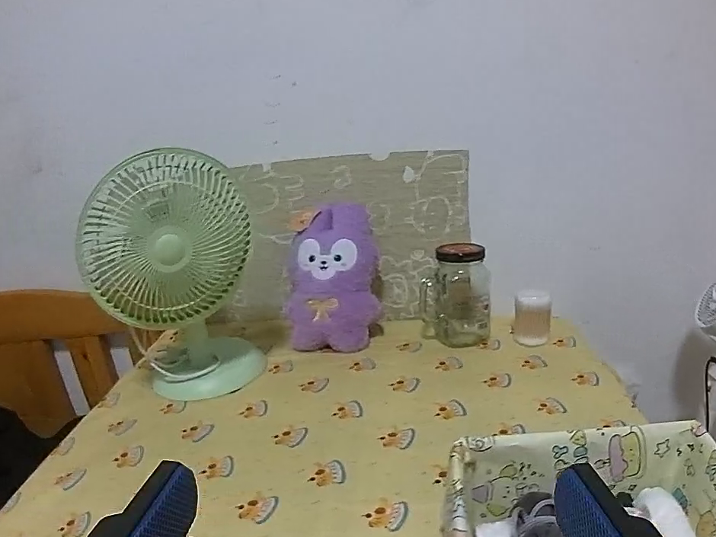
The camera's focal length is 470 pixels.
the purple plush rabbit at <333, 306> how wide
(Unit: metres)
Roughly 0.121 metres.
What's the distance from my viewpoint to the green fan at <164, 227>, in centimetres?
Approximately 46.1 centimetres.
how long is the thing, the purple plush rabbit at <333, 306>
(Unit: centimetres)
I'd say 22.1 centimetres.
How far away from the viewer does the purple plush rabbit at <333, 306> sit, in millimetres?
The depth is 666 millimetres.
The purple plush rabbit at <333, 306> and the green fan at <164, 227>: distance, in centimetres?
I get 27.5 centimetres.
